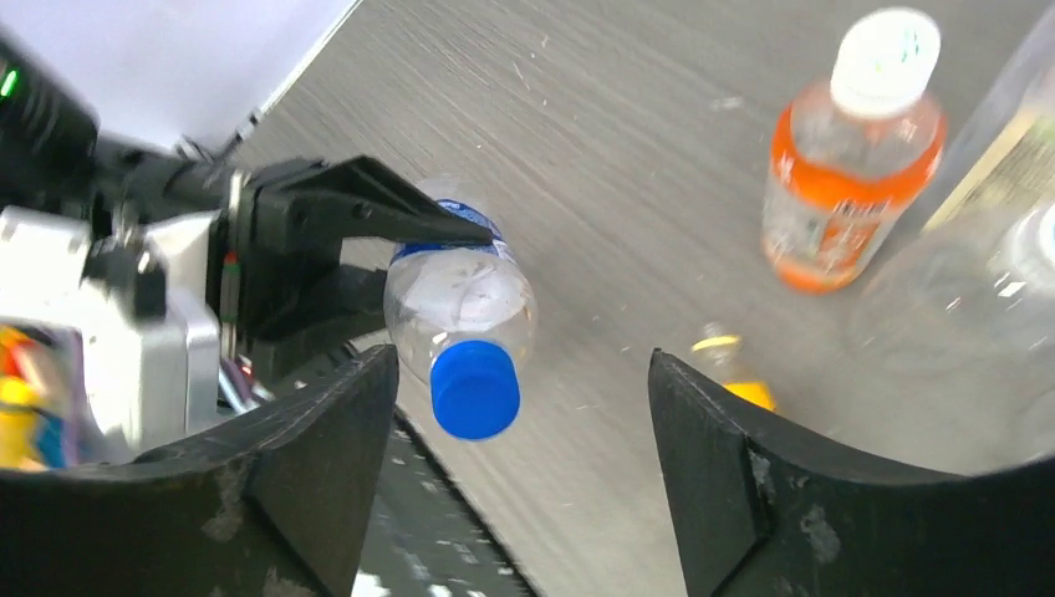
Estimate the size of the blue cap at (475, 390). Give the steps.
Real size ≈ 3.3 cm
Edge pixels: (475, 341), (475, 439)
Size in pixels = 439 - 341 = 98 px
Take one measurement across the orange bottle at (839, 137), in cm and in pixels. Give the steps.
Real size ≈ 6.5 cm
Edge pixels: (792, 102), (917, 195)
Size in pixels = √((917 - 792)² + (195 - 102)²) = 156 px
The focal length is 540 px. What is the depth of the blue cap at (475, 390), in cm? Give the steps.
Distance = focal length × real size / size in pixels = 540 × 3.3 / 98 = 18.2 cm
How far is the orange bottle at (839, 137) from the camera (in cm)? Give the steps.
Distance = focal length × real size / size in pixels = 540 × 6.5 / 156 = 22.5 cm
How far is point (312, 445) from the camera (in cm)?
9.4
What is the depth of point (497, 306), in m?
0.211
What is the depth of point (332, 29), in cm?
62.5
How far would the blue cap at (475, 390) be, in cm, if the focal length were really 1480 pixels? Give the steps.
Distance = focal length × real size / size in pixels = 1480 × 3.3 / 98 = 49.8 cm
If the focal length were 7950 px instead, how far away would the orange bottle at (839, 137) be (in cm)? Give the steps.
Distance = focal length × real size / size in pixels = 7950 × 6.5 / 156 = 331.2 cm
